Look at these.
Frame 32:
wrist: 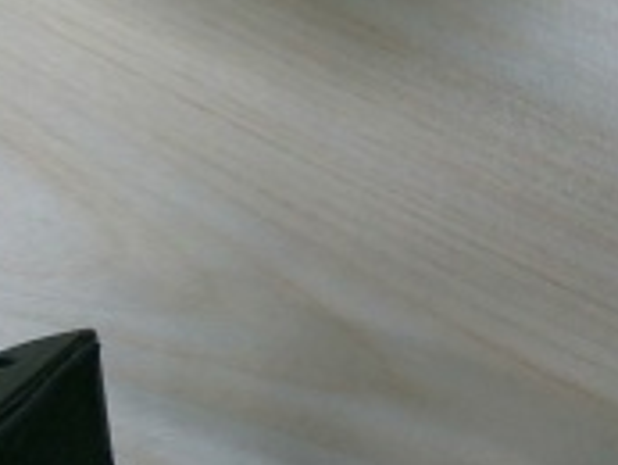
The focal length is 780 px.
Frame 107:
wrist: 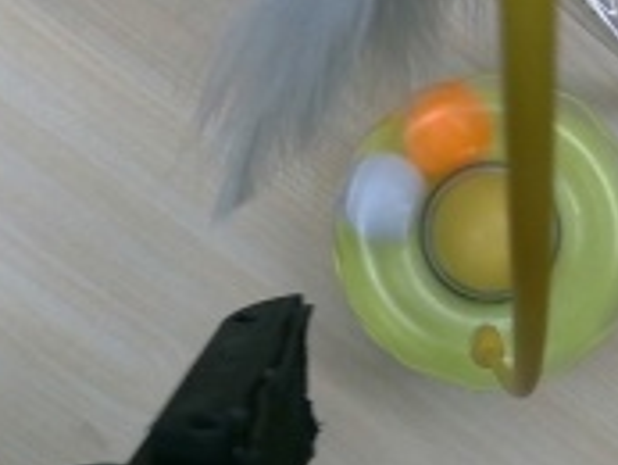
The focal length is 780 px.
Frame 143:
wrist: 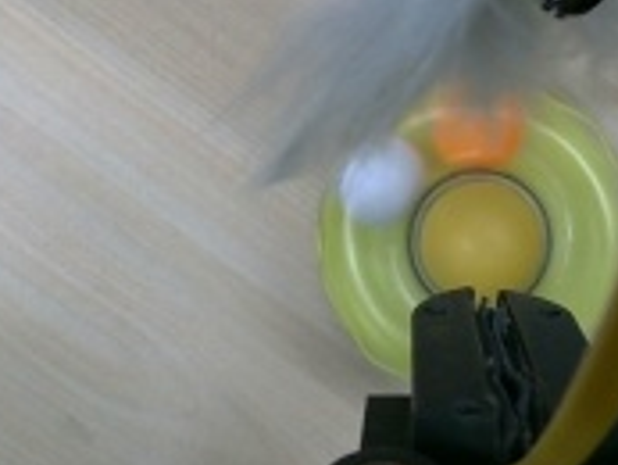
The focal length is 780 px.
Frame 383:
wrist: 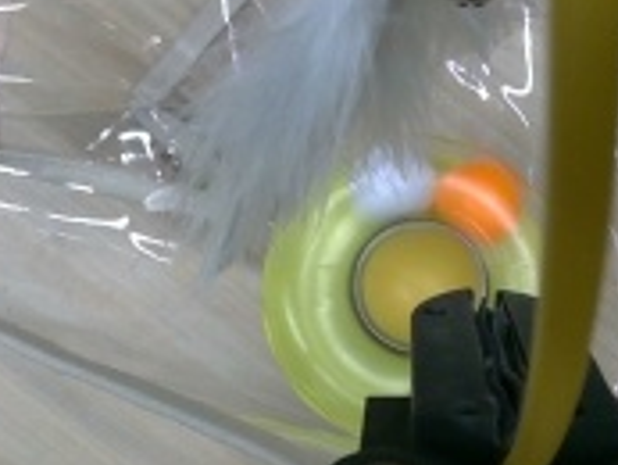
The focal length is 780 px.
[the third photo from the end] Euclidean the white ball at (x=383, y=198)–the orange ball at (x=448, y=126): 2.6 centimetres.
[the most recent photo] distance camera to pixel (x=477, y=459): 8.1 centimetres.
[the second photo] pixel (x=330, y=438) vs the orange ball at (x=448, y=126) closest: The orange ball at (x=448, y=126).
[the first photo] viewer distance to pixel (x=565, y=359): 10.7 centimetres.
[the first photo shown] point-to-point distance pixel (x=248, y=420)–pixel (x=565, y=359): 4.7 centimetres.
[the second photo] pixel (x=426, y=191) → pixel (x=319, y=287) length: 6.9 centimetres.
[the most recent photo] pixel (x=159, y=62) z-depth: 31.8 centimetres.
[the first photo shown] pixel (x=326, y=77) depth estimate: 11.5 centimetres.
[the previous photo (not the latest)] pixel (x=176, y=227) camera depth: 26.2 centimetres.
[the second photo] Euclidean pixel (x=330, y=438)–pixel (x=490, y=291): 9.2 centimetres.
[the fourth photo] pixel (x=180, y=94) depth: 31.7 centimetres.
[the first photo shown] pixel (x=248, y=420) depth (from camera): 11.5 centimetres.
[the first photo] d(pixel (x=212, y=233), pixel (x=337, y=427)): 3.4 centimetres.
